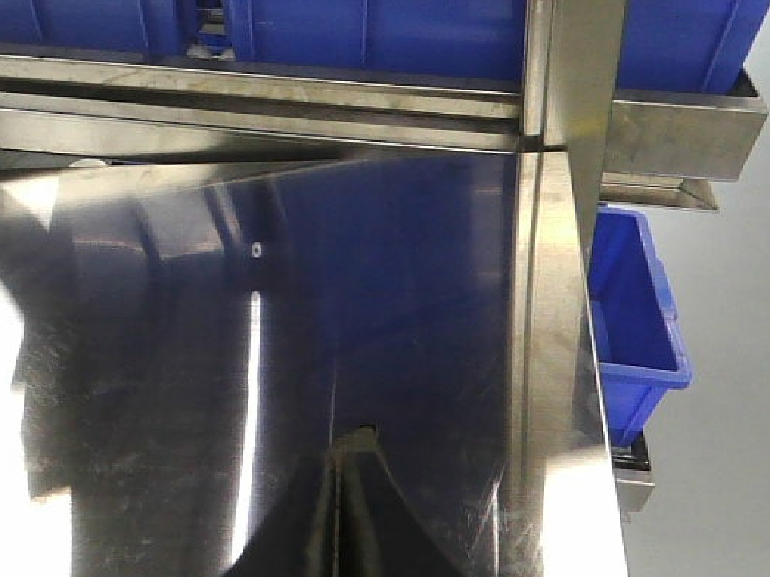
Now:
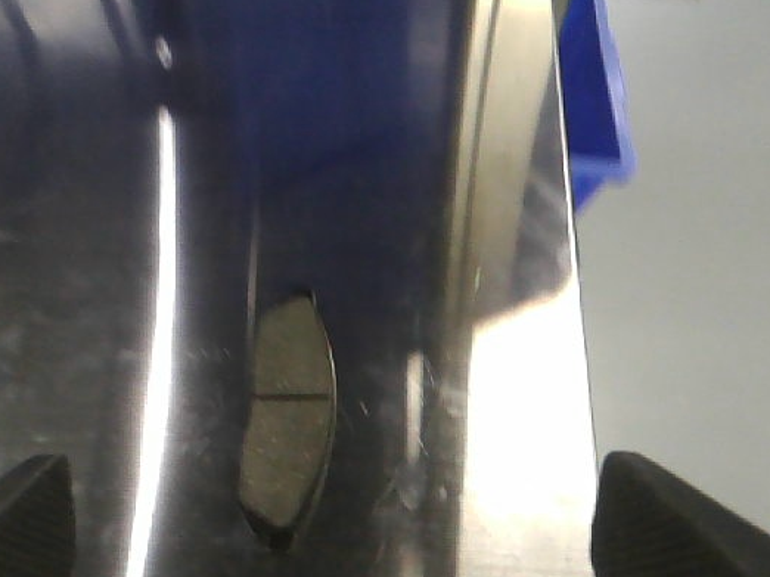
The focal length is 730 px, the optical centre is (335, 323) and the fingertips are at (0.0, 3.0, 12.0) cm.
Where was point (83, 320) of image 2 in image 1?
[186, 449]
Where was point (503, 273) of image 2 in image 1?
[546, 417]
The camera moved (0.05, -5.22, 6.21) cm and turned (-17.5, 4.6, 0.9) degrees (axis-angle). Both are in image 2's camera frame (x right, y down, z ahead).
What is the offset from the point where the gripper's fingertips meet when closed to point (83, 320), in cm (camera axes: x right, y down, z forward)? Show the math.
Match in image 1: (186, 449)
Lens distortion: small
With the camera's turn undone = (186, 449) rotated by (17.5, -4.6, -0.9) degrees = (125, 227)
Shift in y = 227 - 320 = -93 px
Pixels from centre = 227 - 323 = -96 px
Depth = (focal length × move down - pixels from centre × move ahead) / shift = (730 × (-5.22) - (-96) × 6.21) / (-93) = (-3810.6 - (-596.16)) / (-93) = -3214.44 / (-93) = 34.6 cm
Right of the camera = (x - centre x) × depth / focal length = (83 - 335) × 34.6 / 730 = -11.9 cm
Down from the camera = (y - centre y) × depth / focal length = (320 - 323) × 34.6 / 730 = -0.1 cm
From the fingertips = (right, down, depth) - fingertips = (-11.9, -0.1, 34.6) - (0.0, 3.0, 12.0) = (-11.9, -3.1, 22.6) cm
Between the fingers? no
